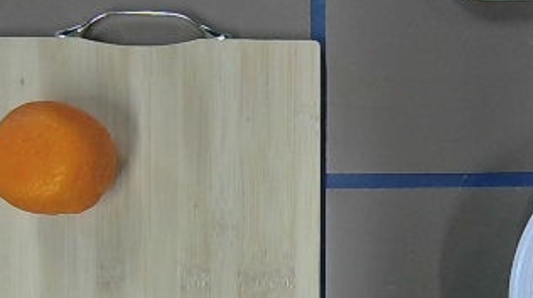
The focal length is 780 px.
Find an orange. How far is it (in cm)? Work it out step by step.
Location: (51, 155)
Edges: (51, 101), (51, 212)
Size in the image = 212 - 101 = 111 px
Physical size ≈ 6.8 cm
Depth = focal length · physical size / size in the image = 780 · 6.8 / 111 = 47.8 cm
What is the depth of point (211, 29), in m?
0.533
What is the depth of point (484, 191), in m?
0.542
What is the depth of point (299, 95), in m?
0.525
